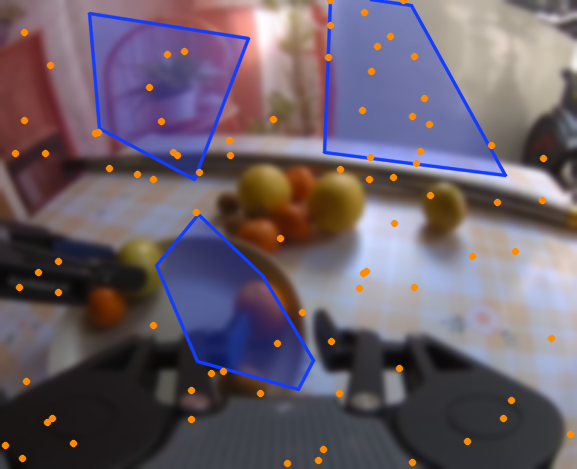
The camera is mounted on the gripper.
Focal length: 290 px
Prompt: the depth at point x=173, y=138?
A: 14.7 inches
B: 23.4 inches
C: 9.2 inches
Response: B

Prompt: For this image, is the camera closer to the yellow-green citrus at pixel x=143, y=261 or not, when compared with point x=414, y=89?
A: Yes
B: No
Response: A

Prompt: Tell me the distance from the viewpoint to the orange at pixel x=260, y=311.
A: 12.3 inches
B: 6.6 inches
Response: B

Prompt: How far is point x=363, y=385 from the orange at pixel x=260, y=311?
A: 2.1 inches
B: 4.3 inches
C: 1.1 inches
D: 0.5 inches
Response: B

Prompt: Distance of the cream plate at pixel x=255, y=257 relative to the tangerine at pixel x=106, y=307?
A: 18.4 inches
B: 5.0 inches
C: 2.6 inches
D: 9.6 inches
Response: B

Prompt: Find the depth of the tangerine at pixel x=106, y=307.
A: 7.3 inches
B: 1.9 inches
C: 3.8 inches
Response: A

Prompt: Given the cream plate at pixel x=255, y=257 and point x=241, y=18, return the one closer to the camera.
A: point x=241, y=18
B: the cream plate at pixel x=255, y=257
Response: B

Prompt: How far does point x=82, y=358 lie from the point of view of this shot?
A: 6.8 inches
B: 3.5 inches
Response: A

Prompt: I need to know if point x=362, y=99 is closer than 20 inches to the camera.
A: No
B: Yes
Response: A

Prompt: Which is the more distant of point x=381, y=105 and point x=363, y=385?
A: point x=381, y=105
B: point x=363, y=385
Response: A

